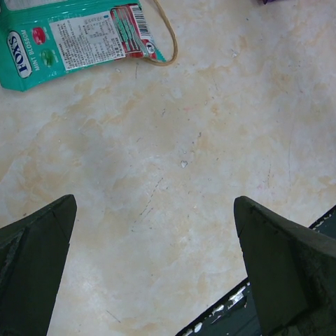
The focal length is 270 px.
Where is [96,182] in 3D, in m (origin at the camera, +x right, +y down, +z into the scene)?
(-0.073, 0.015, 0.279)

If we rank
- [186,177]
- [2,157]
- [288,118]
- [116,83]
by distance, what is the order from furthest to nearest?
[288,118] → [186,177] → [116,83] → [2,157]

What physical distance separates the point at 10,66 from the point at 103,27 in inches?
3.74

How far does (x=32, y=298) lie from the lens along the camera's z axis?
96 mm

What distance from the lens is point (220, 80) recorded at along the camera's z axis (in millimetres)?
358

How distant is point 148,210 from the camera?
300mm

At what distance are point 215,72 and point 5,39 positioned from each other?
0.784 ft

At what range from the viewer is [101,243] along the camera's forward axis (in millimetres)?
275

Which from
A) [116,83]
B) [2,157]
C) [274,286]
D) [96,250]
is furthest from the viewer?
[116,83]

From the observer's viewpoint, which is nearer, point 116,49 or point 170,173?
point 116,49

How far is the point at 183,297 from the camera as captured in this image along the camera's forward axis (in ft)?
1.010

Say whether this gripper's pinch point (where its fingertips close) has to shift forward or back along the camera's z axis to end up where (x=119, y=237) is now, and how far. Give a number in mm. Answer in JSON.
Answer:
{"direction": "forward", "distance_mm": 135}

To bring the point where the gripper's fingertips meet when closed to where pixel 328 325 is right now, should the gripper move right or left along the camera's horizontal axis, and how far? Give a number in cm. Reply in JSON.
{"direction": "right", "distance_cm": 5.0}

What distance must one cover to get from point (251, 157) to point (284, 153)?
0.200 ft

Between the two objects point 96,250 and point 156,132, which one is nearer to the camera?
point 96,250

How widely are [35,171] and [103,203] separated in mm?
73

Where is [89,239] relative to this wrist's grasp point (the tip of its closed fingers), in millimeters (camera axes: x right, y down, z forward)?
(-72, 53, 122)

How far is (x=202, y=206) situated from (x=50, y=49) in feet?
0.757

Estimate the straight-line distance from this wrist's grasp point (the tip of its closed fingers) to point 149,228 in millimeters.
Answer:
157

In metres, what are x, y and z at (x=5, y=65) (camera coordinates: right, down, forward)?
(-0.145, -0.091, 0.234)

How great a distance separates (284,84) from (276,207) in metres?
0.179

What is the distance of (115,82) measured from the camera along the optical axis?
0.297m

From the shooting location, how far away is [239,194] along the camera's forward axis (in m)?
0.354

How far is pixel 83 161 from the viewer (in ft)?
0.902

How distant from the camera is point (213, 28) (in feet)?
1.185

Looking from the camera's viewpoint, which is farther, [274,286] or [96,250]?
[96,250]

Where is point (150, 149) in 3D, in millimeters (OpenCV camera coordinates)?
(-20, -20, 307)
